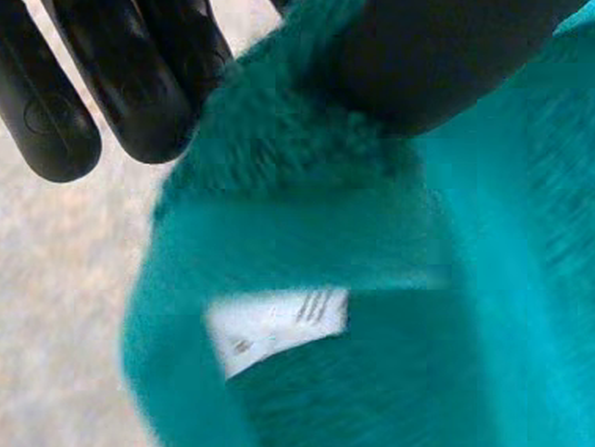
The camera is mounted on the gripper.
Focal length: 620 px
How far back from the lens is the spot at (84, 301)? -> About 68.2 cm.
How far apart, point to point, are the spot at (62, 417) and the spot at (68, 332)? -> About 10.0 cm.
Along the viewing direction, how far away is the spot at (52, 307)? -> About 67.3 cm.
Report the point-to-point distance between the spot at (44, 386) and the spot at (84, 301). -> About 10.6 cm.
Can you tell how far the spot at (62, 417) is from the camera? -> About 69.7 cm.
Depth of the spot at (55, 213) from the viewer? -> About 65.6 cm.
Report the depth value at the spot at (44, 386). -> About 68.5 cm.
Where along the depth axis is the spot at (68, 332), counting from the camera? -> About 68.2 cm.
